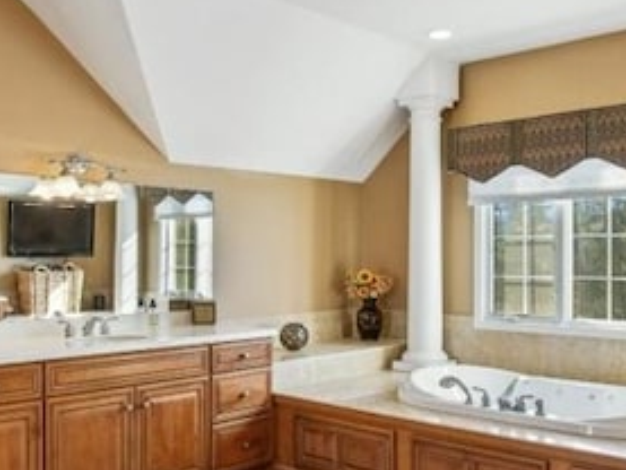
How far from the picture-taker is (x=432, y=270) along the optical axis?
15.9 ft

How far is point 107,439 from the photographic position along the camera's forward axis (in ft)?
11.7

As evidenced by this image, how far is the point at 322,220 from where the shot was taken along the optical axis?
17.6 ft

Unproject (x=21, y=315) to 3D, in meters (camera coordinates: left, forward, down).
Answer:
(1.50, 3.95, 0.43)

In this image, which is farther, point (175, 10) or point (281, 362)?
point (281, 362)

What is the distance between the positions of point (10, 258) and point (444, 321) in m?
2.73

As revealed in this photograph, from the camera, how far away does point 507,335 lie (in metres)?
4.69

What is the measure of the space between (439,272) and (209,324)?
5.09 ft

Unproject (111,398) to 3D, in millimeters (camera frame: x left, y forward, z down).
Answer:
(960, 3601, 796)

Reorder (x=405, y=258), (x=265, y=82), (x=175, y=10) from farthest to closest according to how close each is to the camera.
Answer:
(x=405, y=258) > (x=265, y=82) > (x=175, y=10)

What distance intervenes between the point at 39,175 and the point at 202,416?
60.3 inches

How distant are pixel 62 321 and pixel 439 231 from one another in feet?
7.90

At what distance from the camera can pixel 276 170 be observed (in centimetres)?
506

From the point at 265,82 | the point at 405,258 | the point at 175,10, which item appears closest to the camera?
the point at 175,10

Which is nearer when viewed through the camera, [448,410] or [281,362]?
[448,410]

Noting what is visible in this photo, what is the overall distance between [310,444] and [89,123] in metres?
2.16

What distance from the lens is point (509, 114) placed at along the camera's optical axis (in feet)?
15.4

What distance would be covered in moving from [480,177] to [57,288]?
2.65 meters

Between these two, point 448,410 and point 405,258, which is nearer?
point 448,410

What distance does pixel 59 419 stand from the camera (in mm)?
3424

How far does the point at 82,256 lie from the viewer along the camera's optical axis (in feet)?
13.6

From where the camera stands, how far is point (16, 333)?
393 centimetres

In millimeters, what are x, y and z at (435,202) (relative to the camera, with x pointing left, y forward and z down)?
(-828, 4878, -215)
